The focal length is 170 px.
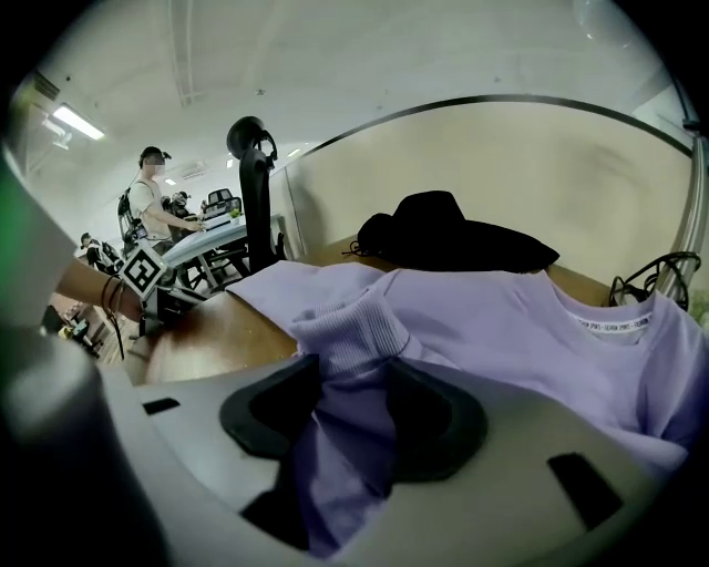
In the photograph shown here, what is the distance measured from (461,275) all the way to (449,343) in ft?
0.246

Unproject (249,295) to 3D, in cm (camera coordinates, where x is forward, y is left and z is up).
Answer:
(20.5, 14.1, -2.5)

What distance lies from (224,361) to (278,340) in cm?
5.8

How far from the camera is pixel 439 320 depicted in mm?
110

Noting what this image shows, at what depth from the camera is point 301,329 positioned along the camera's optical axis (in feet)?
0.314

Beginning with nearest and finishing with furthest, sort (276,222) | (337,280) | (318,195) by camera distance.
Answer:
(337,280)
(318,195)
(276,222)

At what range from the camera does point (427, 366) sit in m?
0.074

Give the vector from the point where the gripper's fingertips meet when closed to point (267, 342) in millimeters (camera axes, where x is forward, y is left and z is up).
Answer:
(36, 75, -10)

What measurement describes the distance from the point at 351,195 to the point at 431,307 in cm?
45.7

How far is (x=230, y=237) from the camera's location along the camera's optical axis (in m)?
0.856

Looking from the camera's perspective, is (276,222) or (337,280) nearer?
(337,280)

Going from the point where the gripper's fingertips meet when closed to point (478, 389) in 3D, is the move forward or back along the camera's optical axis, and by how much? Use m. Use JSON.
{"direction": "back", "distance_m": 0.056}

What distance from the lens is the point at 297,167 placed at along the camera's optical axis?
0.653m

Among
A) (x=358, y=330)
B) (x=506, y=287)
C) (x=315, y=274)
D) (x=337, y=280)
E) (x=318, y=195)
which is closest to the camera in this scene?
(x=358, y=330)

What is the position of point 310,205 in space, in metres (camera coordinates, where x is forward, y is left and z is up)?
(0.693, 0.190, 0.316)

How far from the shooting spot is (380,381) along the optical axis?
0.086 m

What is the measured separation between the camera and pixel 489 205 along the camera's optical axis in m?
0.232

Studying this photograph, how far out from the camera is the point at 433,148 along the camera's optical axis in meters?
0.259

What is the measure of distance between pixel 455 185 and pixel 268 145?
2.268 feet

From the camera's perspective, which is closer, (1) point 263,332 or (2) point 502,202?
(1) point 263,332

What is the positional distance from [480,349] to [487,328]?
18 millimetres

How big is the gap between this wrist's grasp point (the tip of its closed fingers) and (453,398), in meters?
0.073

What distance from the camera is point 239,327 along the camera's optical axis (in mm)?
163

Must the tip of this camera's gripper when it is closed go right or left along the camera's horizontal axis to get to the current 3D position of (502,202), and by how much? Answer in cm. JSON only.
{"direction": "right", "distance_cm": 25.8}

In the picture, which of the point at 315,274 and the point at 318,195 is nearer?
the point at 315,274

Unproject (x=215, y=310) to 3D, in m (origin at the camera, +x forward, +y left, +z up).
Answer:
(0.195, 0.196, -0.048)

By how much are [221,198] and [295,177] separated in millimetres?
1879
